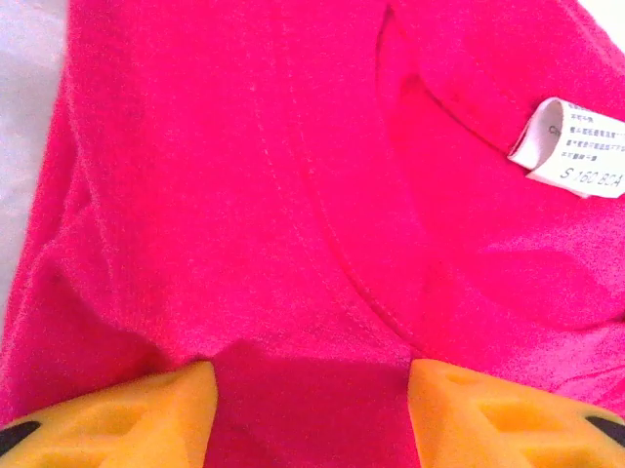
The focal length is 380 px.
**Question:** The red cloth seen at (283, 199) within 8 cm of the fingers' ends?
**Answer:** Yes.

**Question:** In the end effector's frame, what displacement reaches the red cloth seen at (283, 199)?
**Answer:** 0.6 cm to the left, then 4.2 cm up, then 1.3 cm forward.

